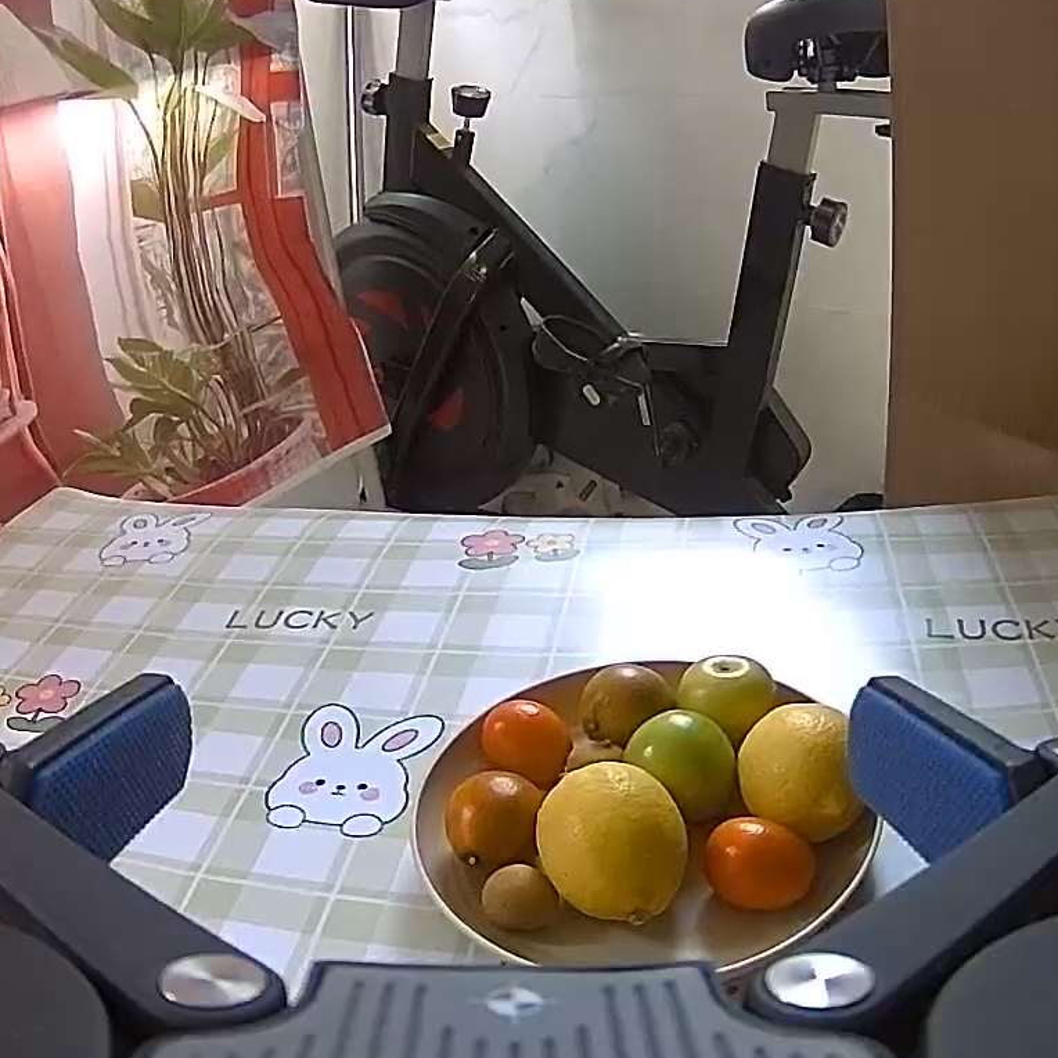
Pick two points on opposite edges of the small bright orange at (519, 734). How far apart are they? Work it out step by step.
Real size ≈ 4.0 cm
Opposite edges: (483, 719), (567, 756)
Size in the image = √((567 - 483)² + (756 - 719)²) = 92 px
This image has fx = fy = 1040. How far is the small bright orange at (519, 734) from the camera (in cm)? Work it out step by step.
Distance = focal length · real size / size in the image = 1040 · 4.0 / 92 = 45.2 cm
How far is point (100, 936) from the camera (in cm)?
6.0
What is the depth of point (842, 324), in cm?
141.5
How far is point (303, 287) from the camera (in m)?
1.454
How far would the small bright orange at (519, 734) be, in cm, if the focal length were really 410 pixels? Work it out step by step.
Distance = focal length · real size / size in the image = 410 · 4.0 / 92 = 17.8 cm
